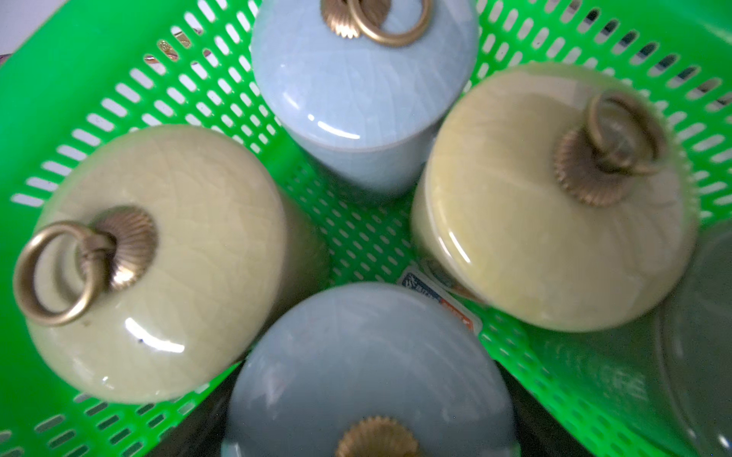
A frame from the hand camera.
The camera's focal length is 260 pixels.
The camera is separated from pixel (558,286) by 70 millimeters.
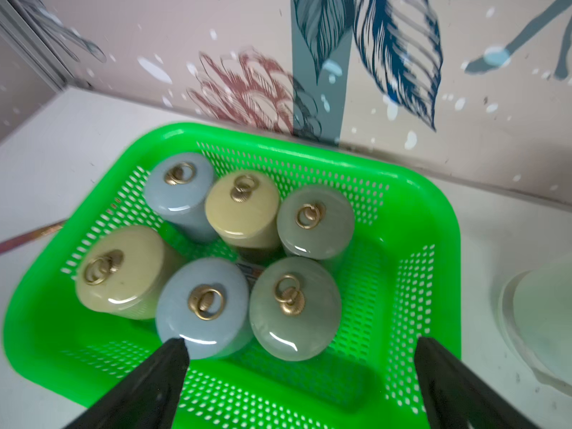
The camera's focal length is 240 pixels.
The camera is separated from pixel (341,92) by 367 millimeters.
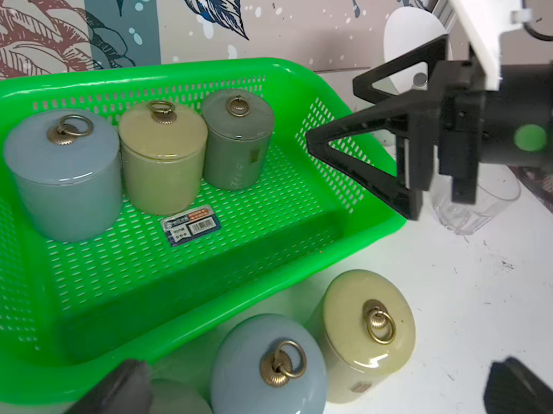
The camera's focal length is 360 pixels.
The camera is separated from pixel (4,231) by 320 millimeters.
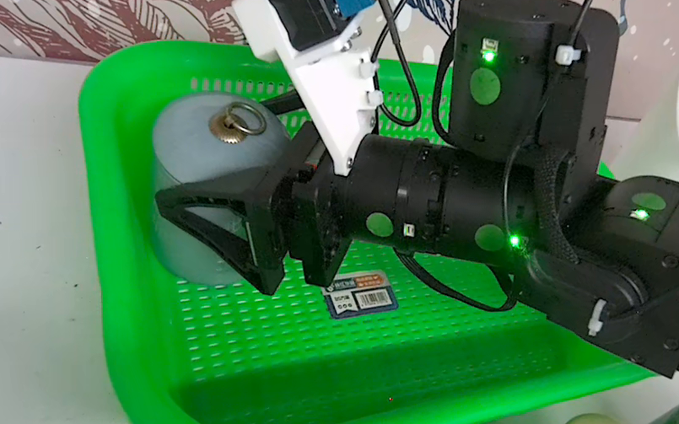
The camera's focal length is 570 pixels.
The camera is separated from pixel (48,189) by 403 millimeters.
